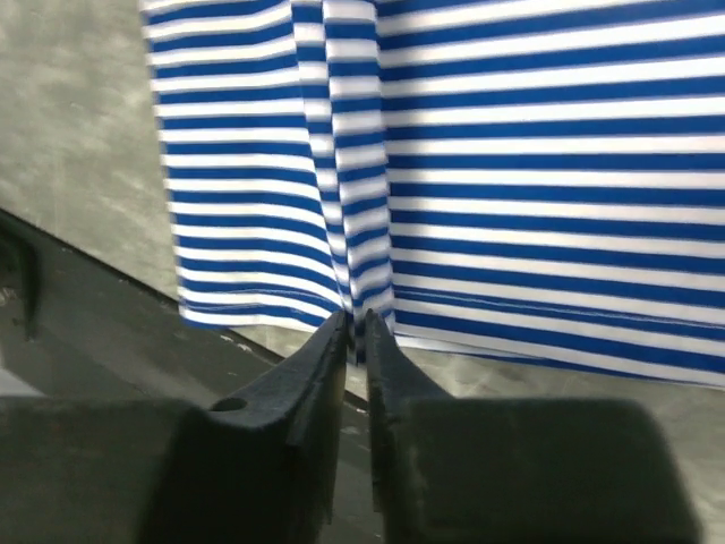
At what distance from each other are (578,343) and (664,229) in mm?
45

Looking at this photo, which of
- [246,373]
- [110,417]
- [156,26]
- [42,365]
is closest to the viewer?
[110,417]

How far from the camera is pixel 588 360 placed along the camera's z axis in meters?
0.149

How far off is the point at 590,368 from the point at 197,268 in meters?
0.164

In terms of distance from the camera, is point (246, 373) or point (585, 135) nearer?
point (585, 135)

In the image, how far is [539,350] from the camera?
0.506ft

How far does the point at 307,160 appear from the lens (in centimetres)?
16.8

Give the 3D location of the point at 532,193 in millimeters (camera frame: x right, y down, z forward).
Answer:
(51, -24, 139)

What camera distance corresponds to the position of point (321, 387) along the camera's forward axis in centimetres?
9.9

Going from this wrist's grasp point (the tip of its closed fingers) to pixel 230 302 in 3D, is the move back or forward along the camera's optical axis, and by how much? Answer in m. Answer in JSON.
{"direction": "forward", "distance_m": 0.053}

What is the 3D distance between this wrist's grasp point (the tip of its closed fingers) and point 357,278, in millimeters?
16

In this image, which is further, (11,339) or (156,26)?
(11,339)

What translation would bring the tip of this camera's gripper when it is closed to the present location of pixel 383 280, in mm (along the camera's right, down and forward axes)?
(10, -15, 10)

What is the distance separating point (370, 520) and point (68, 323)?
218mm

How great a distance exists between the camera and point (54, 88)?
8.81 inches

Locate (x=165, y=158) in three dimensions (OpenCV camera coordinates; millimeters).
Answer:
(-88, -48, 189)

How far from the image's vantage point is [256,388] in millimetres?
87

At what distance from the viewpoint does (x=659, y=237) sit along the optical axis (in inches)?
5.09

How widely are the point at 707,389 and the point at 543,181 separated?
0.271 feet

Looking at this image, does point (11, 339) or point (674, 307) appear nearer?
point (674, 307)

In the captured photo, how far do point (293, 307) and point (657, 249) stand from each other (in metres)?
0.137

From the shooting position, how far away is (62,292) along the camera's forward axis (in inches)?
10.64

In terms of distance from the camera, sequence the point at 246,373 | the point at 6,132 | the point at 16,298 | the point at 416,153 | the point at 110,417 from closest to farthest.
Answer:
the point at 110,417
the point at 416,153
the point at 246,373
the point at 6,132
the point at 16,298

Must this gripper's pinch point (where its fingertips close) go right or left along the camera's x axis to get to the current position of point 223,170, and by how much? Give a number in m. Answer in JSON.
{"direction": "left", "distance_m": 0.056}

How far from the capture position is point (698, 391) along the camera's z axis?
13.8cm

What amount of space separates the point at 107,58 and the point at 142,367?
0.535 feet

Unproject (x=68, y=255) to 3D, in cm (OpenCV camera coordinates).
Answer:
(-17.8, -0.8, 25.9)
